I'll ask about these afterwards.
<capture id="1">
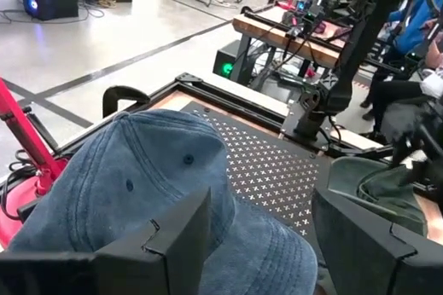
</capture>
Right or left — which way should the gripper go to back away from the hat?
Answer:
right
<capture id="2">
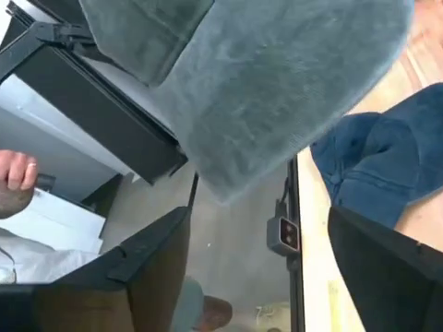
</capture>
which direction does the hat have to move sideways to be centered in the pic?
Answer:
left
